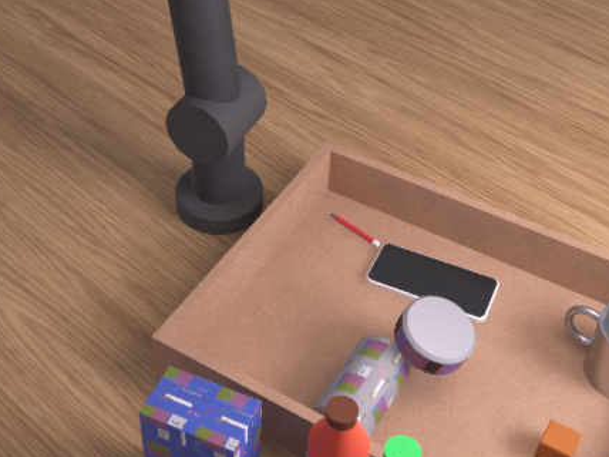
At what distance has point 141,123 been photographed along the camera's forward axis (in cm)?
146.5

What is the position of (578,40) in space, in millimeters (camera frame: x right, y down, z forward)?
(451, -312, 1653)

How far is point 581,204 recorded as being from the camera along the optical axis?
4.500 feet

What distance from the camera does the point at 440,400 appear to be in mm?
1128

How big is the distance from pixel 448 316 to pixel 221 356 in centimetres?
26.9

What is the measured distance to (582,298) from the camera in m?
1.247

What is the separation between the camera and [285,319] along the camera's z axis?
120.1cm

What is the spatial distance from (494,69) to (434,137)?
20.7 centimetres

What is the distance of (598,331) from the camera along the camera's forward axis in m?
1.119

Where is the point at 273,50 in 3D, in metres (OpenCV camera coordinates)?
(-0.051, -0.296, 1.610)

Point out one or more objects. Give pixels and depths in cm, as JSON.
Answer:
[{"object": "can", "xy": [434, 335], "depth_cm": 107.9}, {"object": "cube", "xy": [557, 446], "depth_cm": 105.4}]

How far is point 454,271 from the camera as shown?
1.259m

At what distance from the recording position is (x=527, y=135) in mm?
1472
